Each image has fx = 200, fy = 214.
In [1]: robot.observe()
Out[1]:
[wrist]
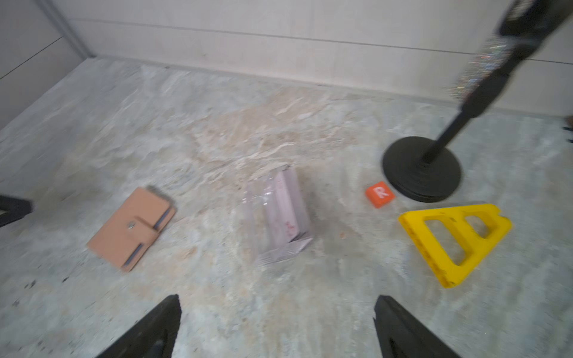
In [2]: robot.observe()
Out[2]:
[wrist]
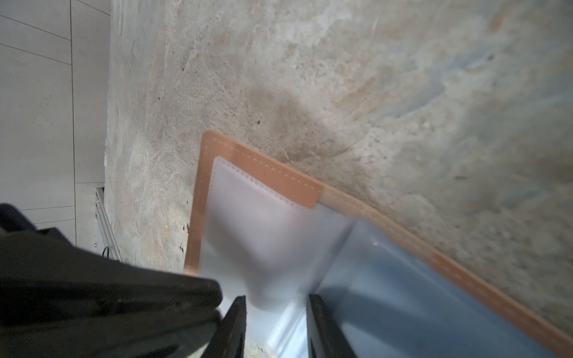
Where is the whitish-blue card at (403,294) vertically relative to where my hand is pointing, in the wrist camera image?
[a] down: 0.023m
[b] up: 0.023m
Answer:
[b] up: 0.023m
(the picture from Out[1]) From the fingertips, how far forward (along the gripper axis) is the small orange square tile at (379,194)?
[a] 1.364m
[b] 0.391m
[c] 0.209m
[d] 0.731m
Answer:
[c] 0.209m
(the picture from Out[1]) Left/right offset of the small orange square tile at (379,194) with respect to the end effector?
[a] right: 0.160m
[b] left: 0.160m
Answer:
[a] right: 0.160m
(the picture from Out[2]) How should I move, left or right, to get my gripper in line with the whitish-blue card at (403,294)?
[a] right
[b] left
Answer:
[a] right
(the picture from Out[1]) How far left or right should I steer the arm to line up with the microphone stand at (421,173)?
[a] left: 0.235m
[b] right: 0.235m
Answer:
[b] right: 0.235m
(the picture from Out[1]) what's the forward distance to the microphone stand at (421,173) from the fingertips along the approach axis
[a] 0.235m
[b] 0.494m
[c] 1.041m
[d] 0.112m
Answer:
[a] 0.235m
